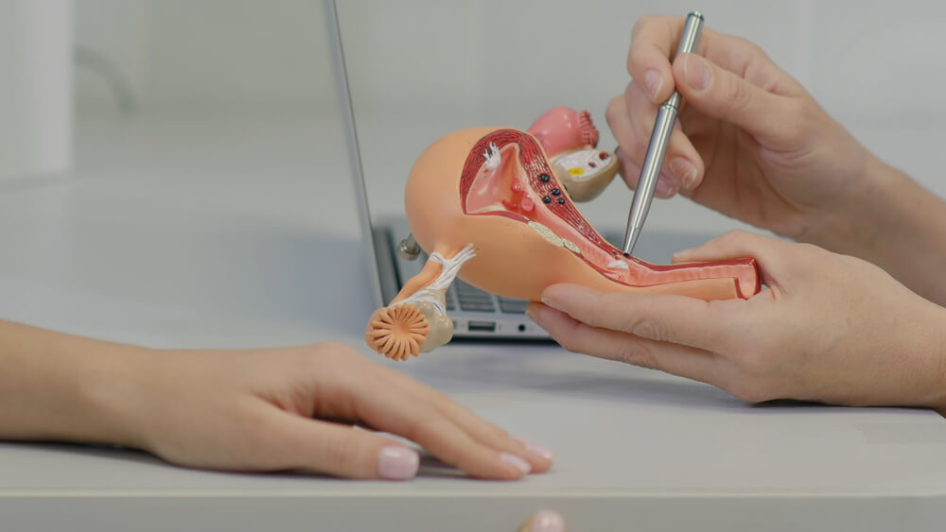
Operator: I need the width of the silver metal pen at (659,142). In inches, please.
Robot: 0.4 inches
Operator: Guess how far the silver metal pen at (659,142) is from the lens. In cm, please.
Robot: 70.8 centimeters
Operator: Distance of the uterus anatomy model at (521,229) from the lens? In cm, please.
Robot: 59.3 centimeters
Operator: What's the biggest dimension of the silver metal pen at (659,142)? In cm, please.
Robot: 13.2 centimeters
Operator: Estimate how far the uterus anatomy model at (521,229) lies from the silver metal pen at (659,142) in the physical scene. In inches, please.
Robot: 5.7 inches
